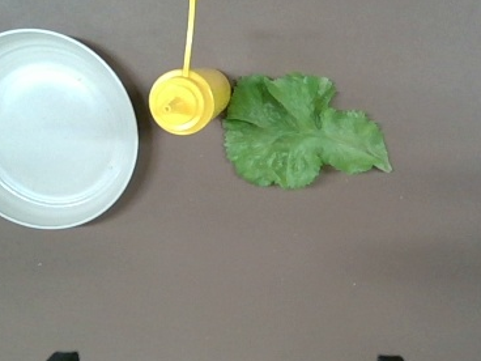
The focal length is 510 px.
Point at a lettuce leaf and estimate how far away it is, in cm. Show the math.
Location: (284, 134)
Endpoints: (225, 133), (378, 128)
Span in the image = sqrt((378 - 225)^2 + (133 - 128)^2) = 153 px
True span ≈ 15.0 cm
Depth = focal length * true span / span in the image = 510 * 15.0 / 153 = 50.0 cm
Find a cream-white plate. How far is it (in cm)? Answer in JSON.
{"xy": [41, 127], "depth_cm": 51.4}
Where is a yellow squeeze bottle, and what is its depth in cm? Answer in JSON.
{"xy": [188, 96], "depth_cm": 35.3}
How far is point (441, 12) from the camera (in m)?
0.47
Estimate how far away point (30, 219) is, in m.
0.52
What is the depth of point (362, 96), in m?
0.49
